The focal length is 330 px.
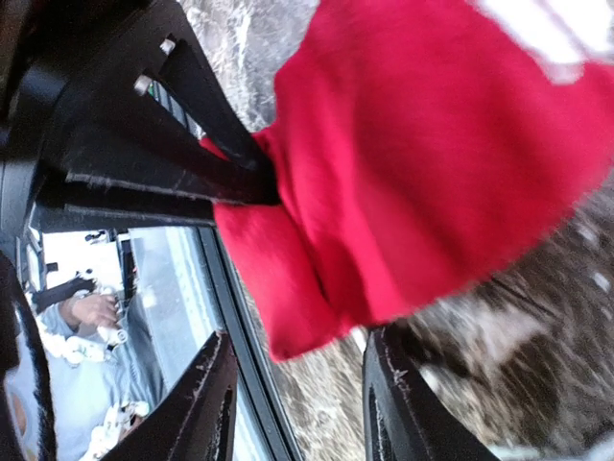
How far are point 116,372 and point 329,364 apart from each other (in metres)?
0.947

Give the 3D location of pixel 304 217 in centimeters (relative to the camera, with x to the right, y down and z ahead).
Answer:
(0.2, -0.4, 9.9)

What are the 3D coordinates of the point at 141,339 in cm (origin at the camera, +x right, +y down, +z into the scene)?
(-45.7, 31.6, 85.6)

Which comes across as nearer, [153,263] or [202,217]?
[202,217]

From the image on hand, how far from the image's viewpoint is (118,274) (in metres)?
0.825

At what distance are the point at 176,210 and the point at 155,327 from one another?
18.65 inches

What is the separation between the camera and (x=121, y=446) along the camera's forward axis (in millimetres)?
39

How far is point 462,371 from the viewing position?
2.69 inches

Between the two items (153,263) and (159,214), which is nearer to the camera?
(159,214)

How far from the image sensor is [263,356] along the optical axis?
0.530 feet

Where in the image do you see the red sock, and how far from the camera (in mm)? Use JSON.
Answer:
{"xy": [403, 163], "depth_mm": 73}

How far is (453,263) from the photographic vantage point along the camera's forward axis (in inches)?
2.63

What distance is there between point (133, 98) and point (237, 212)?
52 mm

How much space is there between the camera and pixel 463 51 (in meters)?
0.057

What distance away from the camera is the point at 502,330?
0.060 meters

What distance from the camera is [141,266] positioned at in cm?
51.7

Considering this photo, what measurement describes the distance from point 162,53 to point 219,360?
0.078m

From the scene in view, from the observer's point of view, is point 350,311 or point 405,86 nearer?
point 405,86
